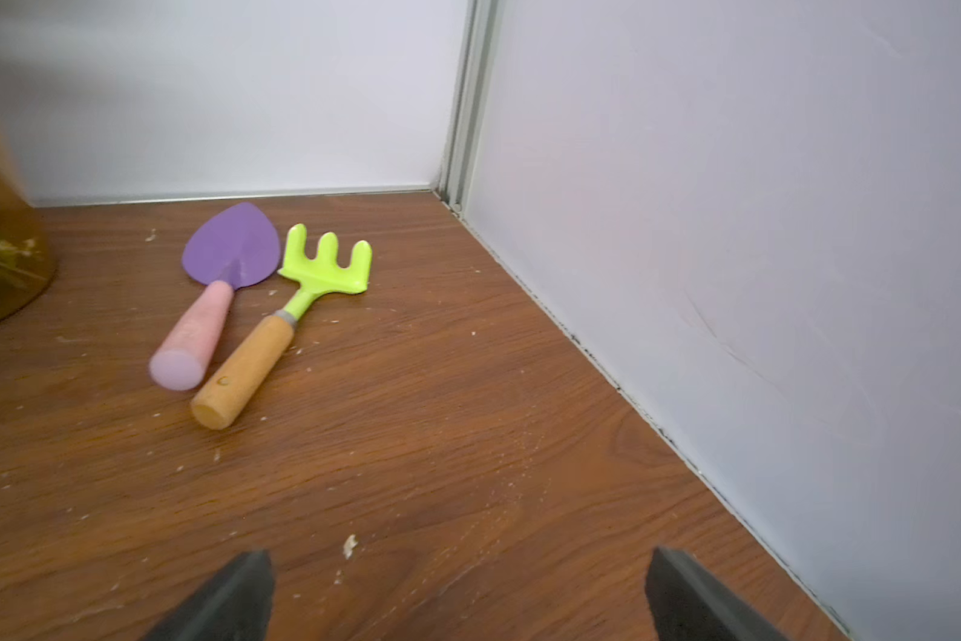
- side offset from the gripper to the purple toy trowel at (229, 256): left: 19.3 centimeters
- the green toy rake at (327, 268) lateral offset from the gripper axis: left: 10.5 centimeters
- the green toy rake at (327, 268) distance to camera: 36.2 centimeters
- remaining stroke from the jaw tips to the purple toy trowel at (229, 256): 29.3 centimeters
